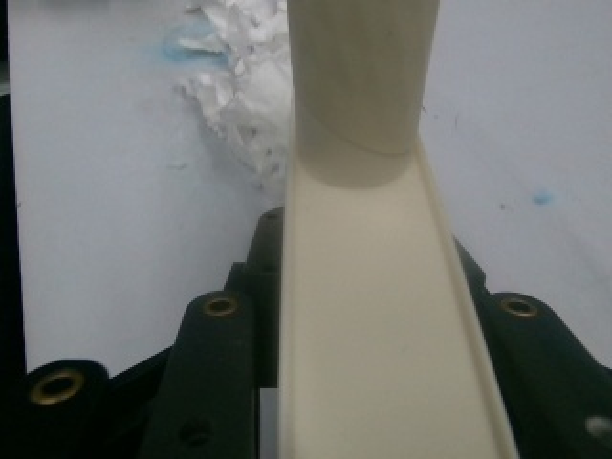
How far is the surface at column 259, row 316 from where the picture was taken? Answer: 7.7 centimetres
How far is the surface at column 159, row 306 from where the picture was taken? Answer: 15.8 centimetres
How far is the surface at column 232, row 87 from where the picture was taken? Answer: 23.4 centimetres
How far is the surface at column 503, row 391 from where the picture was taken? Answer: 6.3 centimetres
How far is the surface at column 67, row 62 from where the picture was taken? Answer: 24.0 centimetres
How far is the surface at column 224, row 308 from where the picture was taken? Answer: 7.7 centimetres
